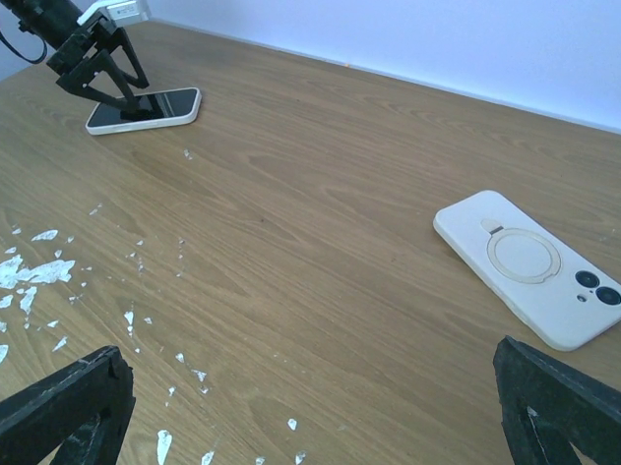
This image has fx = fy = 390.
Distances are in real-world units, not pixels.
Q1. Calculate the distance from the point at column 306, row 286 to the point at column 546, row 453.
A1. 26.2 centimeters

Q2. Estimate how far from the lens the point at column 546, row 453 is.
A2. 7.8 centimeters

Q3. Tell me how far into the scene the point at column 161, row 354 sits, measured from the camera.
A3. 30.9 centimeters

Q4. What distance is the point at column 549, row 135 from the camera at?
A4. 42.5 centimeters

Q5. how far is the point at column 161, row 354 from the point at column 28, row 267 in real life
A5. 19.0 centimeters

Q6. Where along the depth axis is the point at column 306, row 286, counting from the camera?
A6. 33.5 centimeters

Q7. Distance of the point at column 118, row 429 from the lens?
A7. 8.8 centimeters

